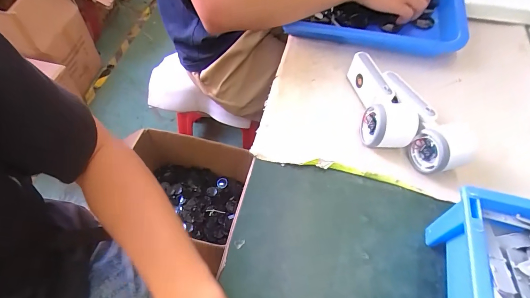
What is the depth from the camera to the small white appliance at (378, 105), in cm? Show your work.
Edges: (365, 52), (386, 148)
Actual size across the line of sight ≈ 14.4 cm
Size in pixels = sqrt((386 - 365)^2 + (148 - 52)^2) = 98 px
Focal length ≈ 300 px
Depth = focal length * actual size / size in pixels = 300 * 14.4 / 98 = 44.1 cm
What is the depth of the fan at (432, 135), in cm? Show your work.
Edges: (393, 72), (425, 174)
Actual size across the line of sight ≈ 15.1 cm
Size in pixels = sqrt((425 - 393)^2 + (174 - 72)^2) = 107 px
Depth = focal length * actual size / size in pixels = 300 * 15.1 / 107 = 42.3 cm
